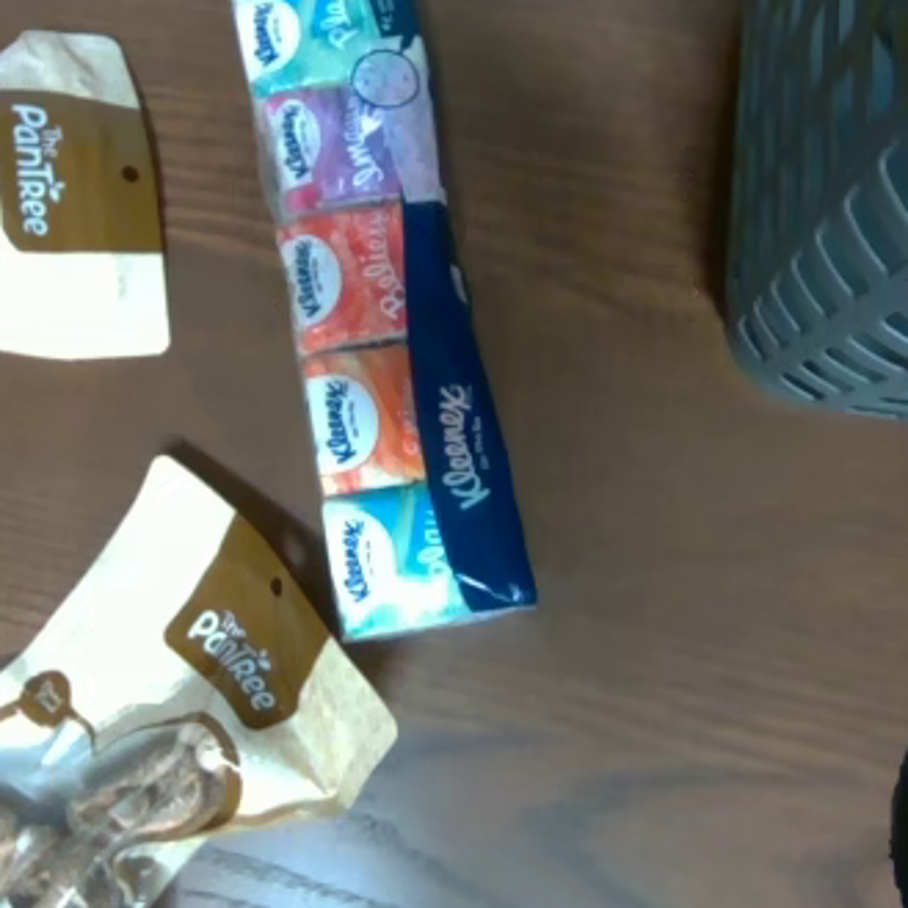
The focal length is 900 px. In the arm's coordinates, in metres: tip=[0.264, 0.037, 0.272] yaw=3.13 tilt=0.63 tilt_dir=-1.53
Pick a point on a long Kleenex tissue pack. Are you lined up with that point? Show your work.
Long Kleenex tissue pack: at (373, 299)
Where the gripper would land, going straight down: (384, 663)
Gap right in the image ~ -0.005 m
Gap up in the image ~ 0.136 m
Image right, in the arm's axes = (cos(yaw), sin(yaw)) = (cos(3.13), sin(3.13)) = (-1.000, 0.012)
Image up, in the arm's axes = (-sin(yaw), cos(yaw)) = (-0.012, -1.000)
Move = gap right * image right + gap up * image up = -0.005 * (-1.000, 0.012) + 0.136 * (-0.012, -1.000) = (0.003, -0.136) m
New position = tip + move = (0.264, 0.037) + (0.003, -0.136) = (0.267, -0.099) m
Length of the move = sqrt(0.003**2 + (-0.136)**2) = 0.136 m
Lined up (within 0.02 m)? 0.136 >= 0.02, so no
